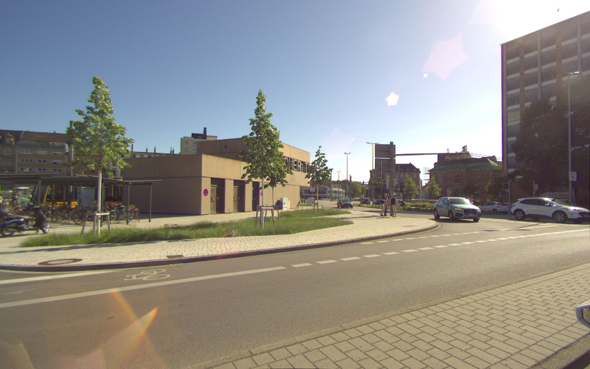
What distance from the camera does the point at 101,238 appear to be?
10455 millimetres

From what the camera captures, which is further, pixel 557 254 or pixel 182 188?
pixel 182 188

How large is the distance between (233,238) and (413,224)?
361 inches

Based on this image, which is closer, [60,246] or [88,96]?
[60,246]

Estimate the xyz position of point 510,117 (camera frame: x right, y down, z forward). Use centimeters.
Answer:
(5088, -1584, 7220)

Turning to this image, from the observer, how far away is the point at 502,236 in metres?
10.7

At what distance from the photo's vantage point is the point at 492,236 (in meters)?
10.8

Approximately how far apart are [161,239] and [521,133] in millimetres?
52278

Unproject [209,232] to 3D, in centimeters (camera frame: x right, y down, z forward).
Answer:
(-342, 171, 1181)

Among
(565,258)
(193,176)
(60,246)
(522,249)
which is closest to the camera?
(565,258)

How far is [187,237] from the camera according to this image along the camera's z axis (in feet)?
35.0

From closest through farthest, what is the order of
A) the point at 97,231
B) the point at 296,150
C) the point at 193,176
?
1. the point at 97,231
2. the point at 193,176
3. the point at 296,150

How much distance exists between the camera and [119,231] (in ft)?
36.9

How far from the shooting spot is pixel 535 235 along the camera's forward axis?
11073 millimetres

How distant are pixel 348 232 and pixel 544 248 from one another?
18.8ft

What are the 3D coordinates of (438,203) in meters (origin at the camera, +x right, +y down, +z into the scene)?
(10.40, 1.17, 22.36)

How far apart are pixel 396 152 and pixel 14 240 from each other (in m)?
24.9

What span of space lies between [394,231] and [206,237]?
7192 mm

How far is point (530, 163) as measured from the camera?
4151cm

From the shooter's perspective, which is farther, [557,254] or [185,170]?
[185,170]

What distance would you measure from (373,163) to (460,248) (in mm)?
18669

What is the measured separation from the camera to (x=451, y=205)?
2057 centimetres

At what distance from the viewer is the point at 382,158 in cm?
2662
